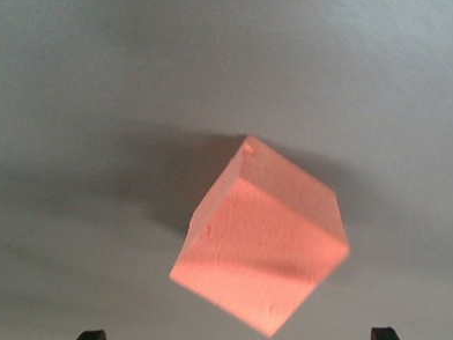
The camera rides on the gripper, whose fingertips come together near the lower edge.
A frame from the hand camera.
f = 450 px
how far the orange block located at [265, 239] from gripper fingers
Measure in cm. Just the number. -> 4.2
